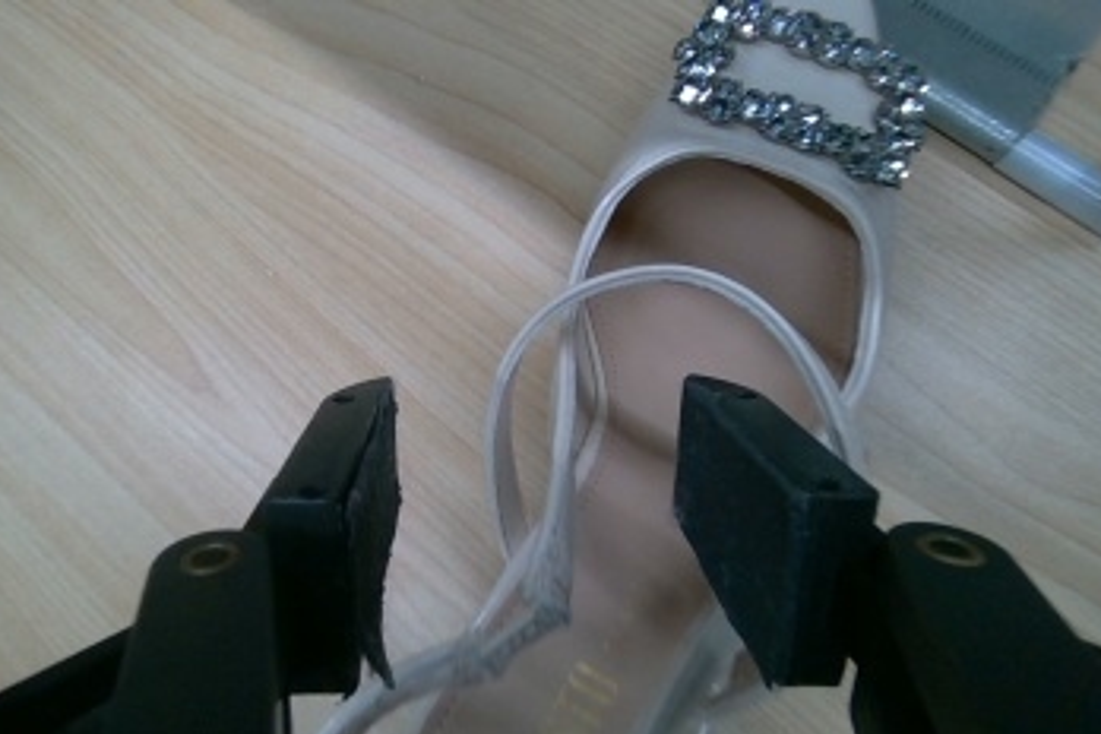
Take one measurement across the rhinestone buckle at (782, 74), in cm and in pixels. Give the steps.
Real span ~ 5.6 cm
Opposite edges: (689, 38), (925, 130)
Span in the image = sqrt((925 - 689)**2 + (130 - 38)**2) = 253 px
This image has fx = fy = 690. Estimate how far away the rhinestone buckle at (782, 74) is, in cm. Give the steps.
Distance from the camera = focal length * real span / span in the image = 690 * 5.6 / 253 = 15.3 cm
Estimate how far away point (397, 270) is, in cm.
20.2
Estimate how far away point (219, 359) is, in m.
0.205
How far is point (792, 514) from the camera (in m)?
0.071
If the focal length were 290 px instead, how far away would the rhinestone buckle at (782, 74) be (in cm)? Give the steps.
Distance from the camera = focal length * real span / span in the image = 290 * 5.6 / 253 = 6.4 cm
